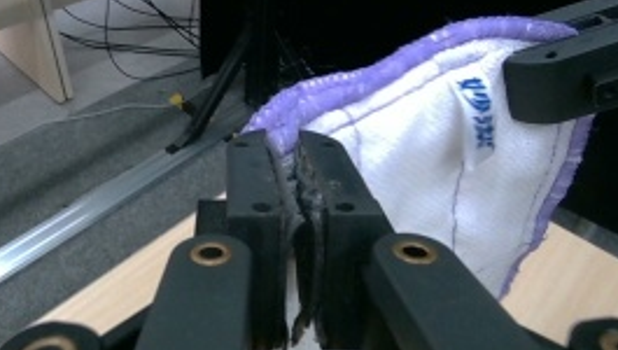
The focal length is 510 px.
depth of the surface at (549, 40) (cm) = 15.0
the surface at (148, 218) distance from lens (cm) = 130.5
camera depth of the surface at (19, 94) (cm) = 159.7
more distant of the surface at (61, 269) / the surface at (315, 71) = surface at (315, 71)
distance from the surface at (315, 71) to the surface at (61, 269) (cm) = 88.5
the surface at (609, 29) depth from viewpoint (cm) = 14.3
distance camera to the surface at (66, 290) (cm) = 112.6
